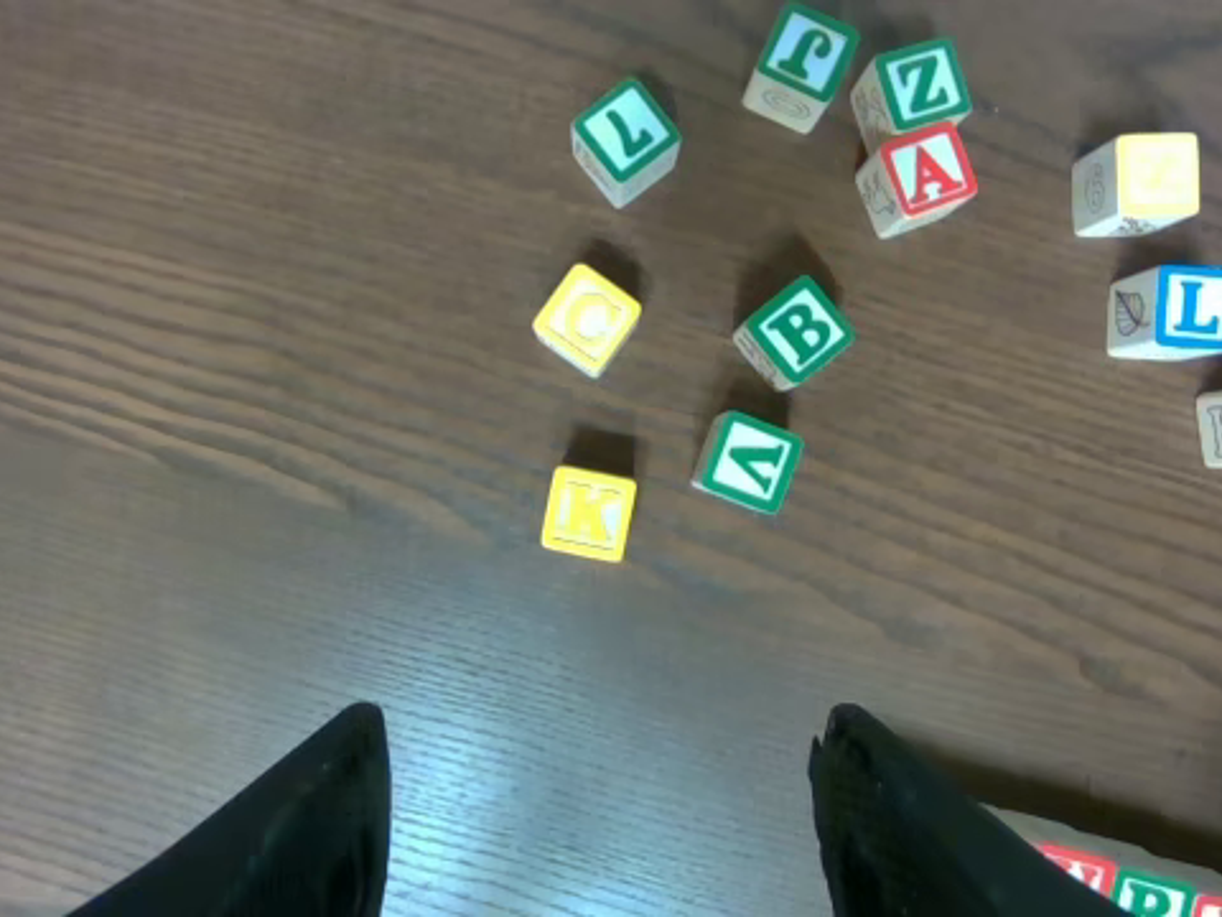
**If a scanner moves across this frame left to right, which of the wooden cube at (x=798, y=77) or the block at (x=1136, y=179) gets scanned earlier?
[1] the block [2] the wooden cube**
2

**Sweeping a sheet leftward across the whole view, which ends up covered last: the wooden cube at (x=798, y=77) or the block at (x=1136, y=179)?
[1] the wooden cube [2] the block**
1

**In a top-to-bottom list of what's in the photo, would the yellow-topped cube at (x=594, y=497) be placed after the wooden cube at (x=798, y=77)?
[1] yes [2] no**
1

